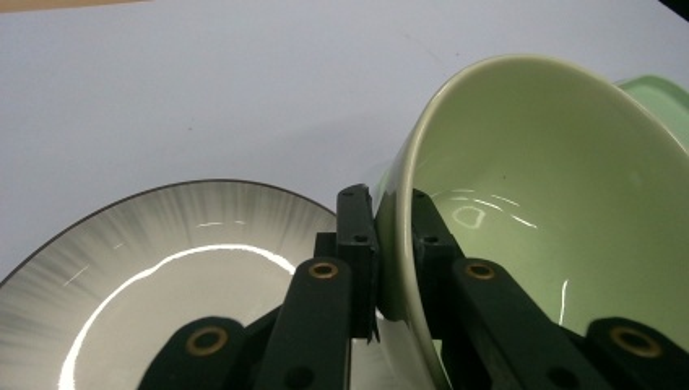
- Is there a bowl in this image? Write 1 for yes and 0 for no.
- 1
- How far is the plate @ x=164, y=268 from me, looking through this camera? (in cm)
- 17.6 cm
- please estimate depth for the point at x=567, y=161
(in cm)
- 11.6 cm
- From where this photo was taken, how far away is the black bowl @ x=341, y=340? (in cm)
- not visible
